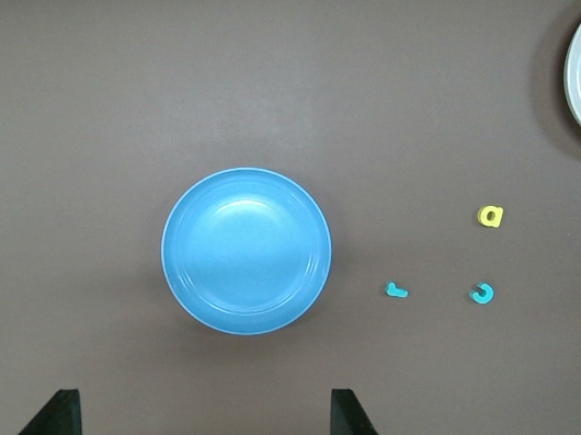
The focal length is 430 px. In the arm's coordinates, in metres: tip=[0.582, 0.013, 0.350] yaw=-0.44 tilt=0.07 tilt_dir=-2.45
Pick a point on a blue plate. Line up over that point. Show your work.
Blue plate: pixel (246, 238)
Going straight down, the gripper lands at: (233, 245)
Gap right in the image ≈ 0.015 m
Gap up in the image ≈ 0.009 m
Image right, in the arm's axes = (cos(yaw), sin(yaw)) = (cos(-0.44), sin(-0.44)) = (0.905, -0.426)
Image up, in the arm's axes = (-sin(yaw), cos(yaw)) = (0.426, 0.905)
Move = gap right × image right + gap up × image up = 0.015 × (0.905, -0.426) + 0.009 × (0.426, 0.905) = (0.017, 0.002) m
New position = tip + move = (0.582, 0.013) + (0.017, 0.002) = (0.599, 0.015) m
Length of the move = √(0.017² + 0.002²) = 0.017 m
Lined up before the move (within 0.02 m)? 0.017 < 0.02, so yes
